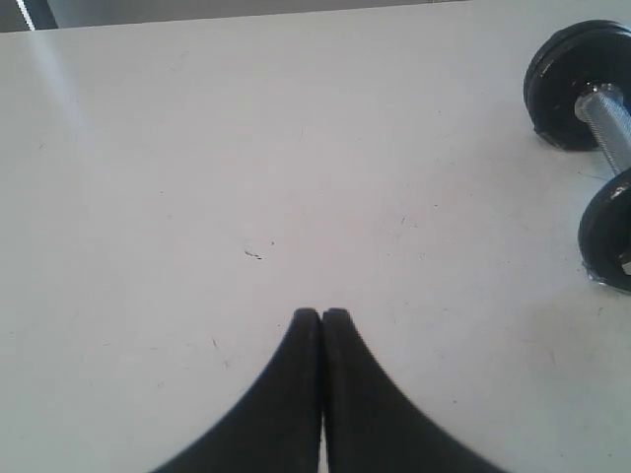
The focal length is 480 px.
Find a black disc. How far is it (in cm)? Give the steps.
Position in the image: (586, 53)
Edges: (577, 24), (577, 150)
Apparent span = 150 - 24 = 126 px
True span: about 9.5 cm
Distance from the camera = focal length * true span / apparent span = 480 * 9.5 / 126 = 36.2 cm
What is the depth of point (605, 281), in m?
0.272
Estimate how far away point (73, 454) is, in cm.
22.2
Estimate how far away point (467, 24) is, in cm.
61.0
